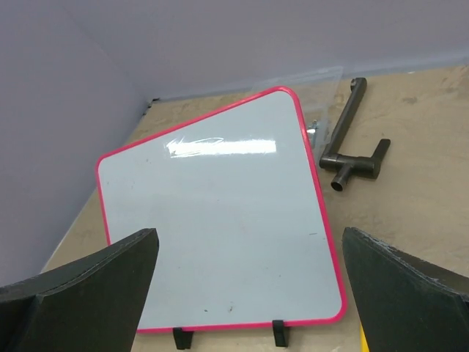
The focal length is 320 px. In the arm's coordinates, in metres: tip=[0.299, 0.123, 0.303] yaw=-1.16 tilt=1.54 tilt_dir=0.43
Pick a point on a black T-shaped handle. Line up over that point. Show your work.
Black T-shaped handle: pixel (361, 166)
Spot straight below the gripper: below the picture
Gap right in the picture ≈ 0.048 m
Gap up in the picture ≈ 0.244 m
Picture right, in the arm's axes = (cos(yaw), sin(yaw)) = (cos(-1.16), sin(-1.16)) = (0.399, -0.917)
Picture up, in the arm's axes = (-sin(yaw), cos(yaw)) = (0.917, 0.399)
Move = gap right · picture right + gap up · picture up = 0.048 · (0.399, -0.917) + 0.244 · (0.917, 0.399) = (0.243, 0.053) m
New position = tip + move = (0.299, 0.123) + (0.243, 0.053) = (0.542, 0.176) m
Length of the move = √(0.243² + 0.053²) = 0.249 m
Lined up before the move (within 0.02 m)? 0.249 ≥ 0.02, so no
